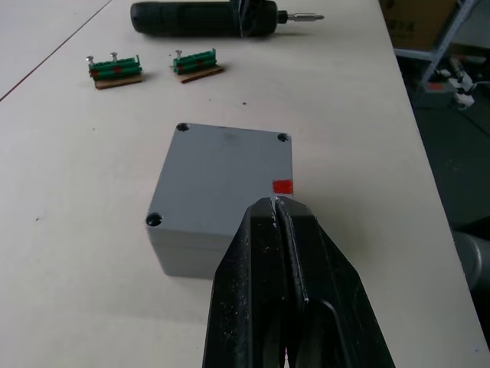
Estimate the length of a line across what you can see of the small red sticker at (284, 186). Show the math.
Real size ≈ 1.1 cm
Endpoints: (272, 186), (292, 186)
Size in the image = 292 - 272 = 20 px
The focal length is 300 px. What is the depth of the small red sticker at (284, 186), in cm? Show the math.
Depth = focal length * real size / size in the image = 300 * 1.1 / 20 = 16.5 cm
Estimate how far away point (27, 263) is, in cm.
17.9
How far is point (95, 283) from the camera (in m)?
0.175
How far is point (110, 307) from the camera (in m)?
0.167
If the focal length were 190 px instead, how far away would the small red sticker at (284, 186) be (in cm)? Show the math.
Depth = focal length * real size / size in the image = 190 * 1.1 / 20 = 10.5 cm
